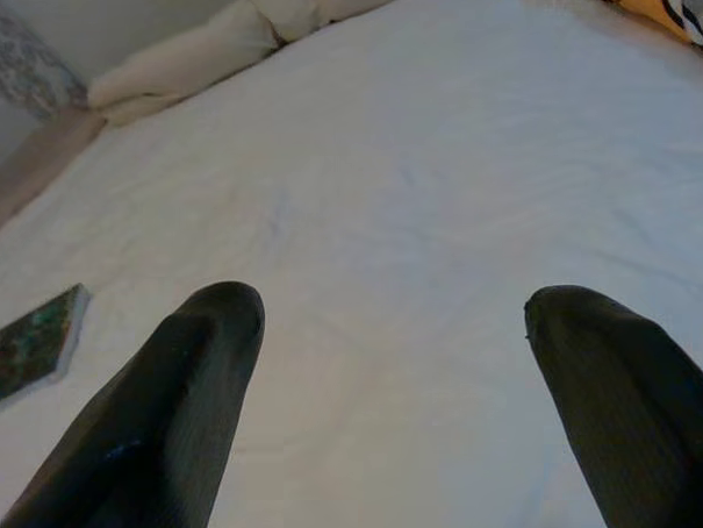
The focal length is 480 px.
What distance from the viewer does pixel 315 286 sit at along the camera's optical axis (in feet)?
1.25

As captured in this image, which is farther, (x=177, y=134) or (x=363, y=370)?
(x=177, y=134)

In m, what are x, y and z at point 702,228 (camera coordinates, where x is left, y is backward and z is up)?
(-0.207, -0.268, 0.021)

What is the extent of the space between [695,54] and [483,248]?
10.42 inches

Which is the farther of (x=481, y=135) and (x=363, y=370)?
(x=481, y=135)

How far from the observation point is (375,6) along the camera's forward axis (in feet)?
3.04

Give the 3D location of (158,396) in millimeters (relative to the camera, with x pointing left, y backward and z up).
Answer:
(25, -62, -17)

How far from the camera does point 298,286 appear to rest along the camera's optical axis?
389 mm

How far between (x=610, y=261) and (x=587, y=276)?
1.7 centimetres

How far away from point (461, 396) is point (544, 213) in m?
0.15

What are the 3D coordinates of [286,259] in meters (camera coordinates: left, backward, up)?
(0.058, -0.423, 0.003)

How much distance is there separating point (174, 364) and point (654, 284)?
10.74 inches

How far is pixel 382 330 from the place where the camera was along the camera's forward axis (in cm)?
31.9

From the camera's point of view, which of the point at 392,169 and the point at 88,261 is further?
the point at 88,261

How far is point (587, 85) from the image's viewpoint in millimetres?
420

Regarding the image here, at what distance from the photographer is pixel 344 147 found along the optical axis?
52.9cm

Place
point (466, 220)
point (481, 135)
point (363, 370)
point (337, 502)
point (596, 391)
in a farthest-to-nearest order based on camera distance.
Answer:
point (481, 135) → point (466, 220) → point (363, 370) → point (337, 502) → point (596, 391)

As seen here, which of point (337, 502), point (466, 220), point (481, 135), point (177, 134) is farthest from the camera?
point (177, 134)

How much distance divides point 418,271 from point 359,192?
0.14 meters

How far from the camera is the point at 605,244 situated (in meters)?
0.29

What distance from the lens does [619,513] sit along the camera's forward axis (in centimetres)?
7.0

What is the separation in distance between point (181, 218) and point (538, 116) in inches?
16.55

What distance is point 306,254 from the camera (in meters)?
0.42
